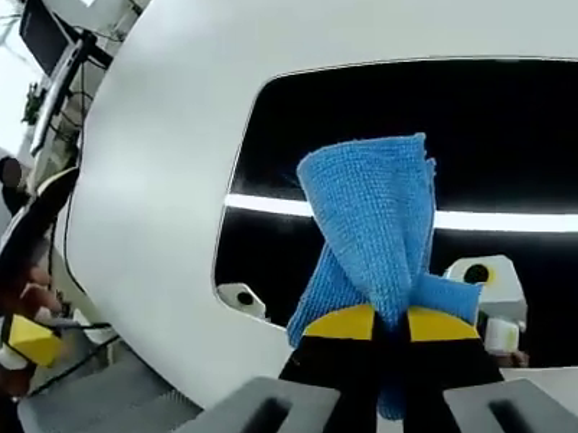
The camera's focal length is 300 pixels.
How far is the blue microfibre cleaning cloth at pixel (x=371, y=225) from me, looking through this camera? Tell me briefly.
Roughly 10.4 centimetres from the viewpoint.
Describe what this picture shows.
A gripper with yellow and black fingers holds a folded blue cloth over a white surface with a glossy black panel, with cables and other equipment at the left edge.
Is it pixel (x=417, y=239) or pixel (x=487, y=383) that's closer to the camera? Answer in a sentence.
It looks like pixel (x=487, y=383) is nearer.
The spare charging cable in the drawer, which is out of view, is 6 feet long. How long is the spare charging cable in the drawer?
The spare charging cable is 6 feet long.
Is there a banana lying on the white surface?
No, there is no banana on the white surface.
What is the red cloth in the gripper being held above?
The cloth is blue, and it's above a glossy black panel.
